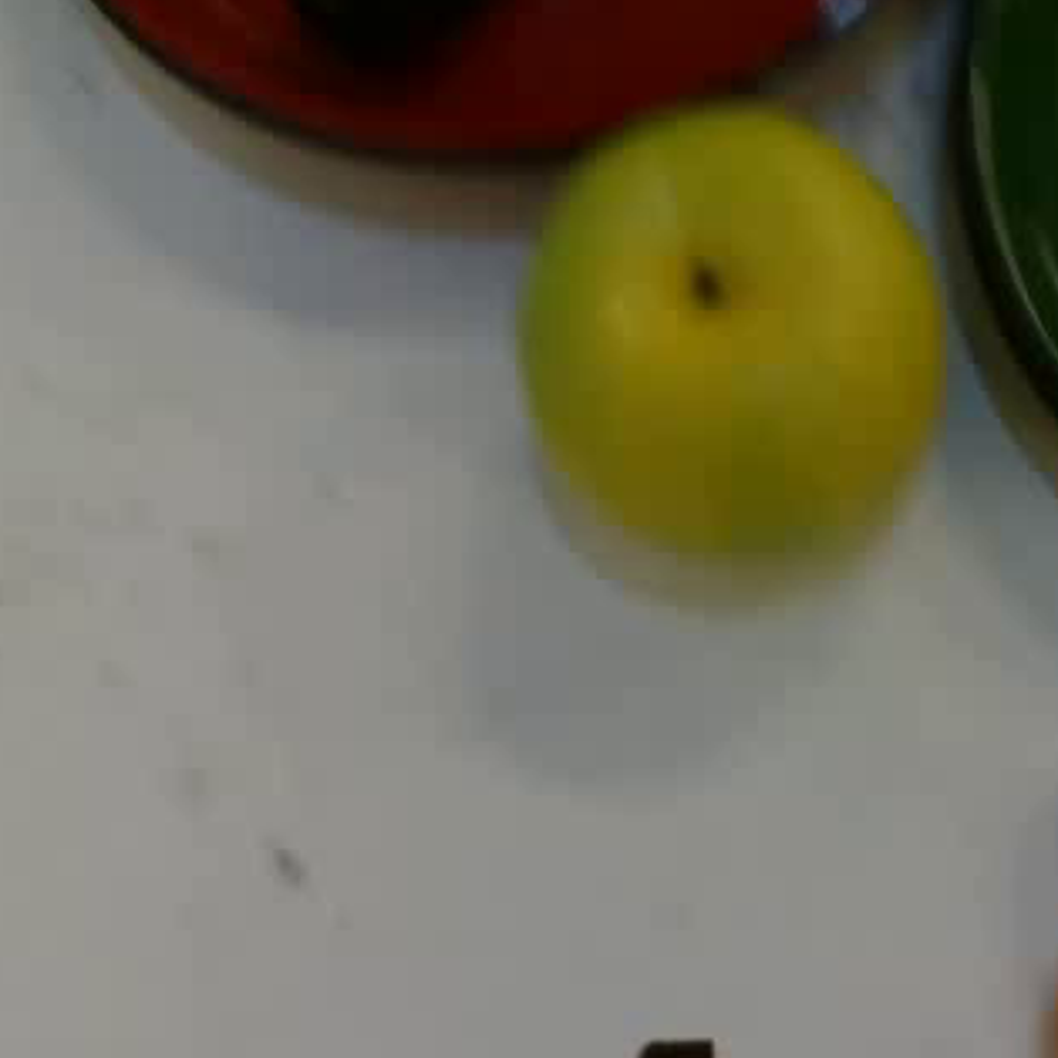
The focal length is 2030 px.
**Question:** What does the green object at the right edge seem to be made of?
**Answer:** It seems to be made of a smooth, shiny material such as plastic or glazed ceramic.

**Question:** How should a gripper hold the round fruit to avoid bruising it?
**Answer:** Gently, around its sides

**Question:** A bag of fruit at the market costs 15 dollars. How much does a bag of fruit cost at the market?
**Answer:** It costs 15 dollars.

**Question:** what depth is the yellow-green apple at pixel (732, 328) at
Round it.
**Answer:** 37 centimetres

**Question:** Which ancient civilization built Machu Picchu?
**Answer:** The Inca

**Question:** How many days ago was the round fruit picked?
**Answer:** The photo can't show when it was picked, so I can't tell.

**Question:** Is the width of the yellow-green apple at pixel (732, 328) above 10 centimetres? Answer yes or no.
**Answer:** no

